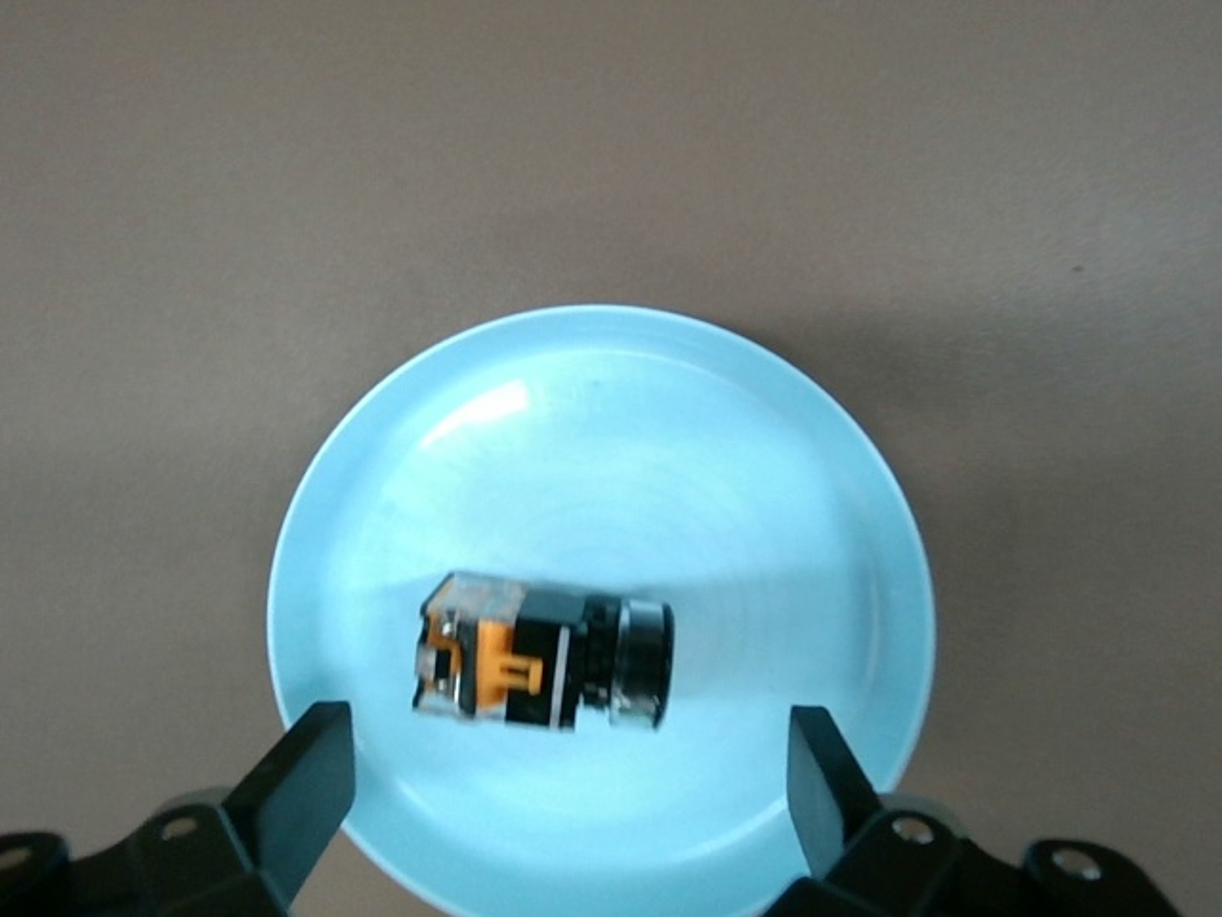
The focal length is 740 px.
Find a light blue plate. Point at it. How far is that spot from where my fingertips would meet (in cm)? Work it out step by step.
Where the fingertips would meet: at (570, 746), depth ≈ 16.4 cm
Light blue plate: at (604, 447), depth ≈ 21.2 cm
Forward = object depth - fingertip depth = 21.2 - 16.4 = 4.8 cm
Right of the fingertips ≈ 0.7 cm
Down from the fingertips ≈ -6.8 cm
Total distance = √(forward² + right² + down²) = √(4.8² + 0.7² + (-6.8)²) = 8.4 cm
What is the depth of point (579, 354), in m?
0.20
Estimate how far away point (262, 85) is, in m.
0.21
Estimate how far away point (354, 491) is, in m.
0.21
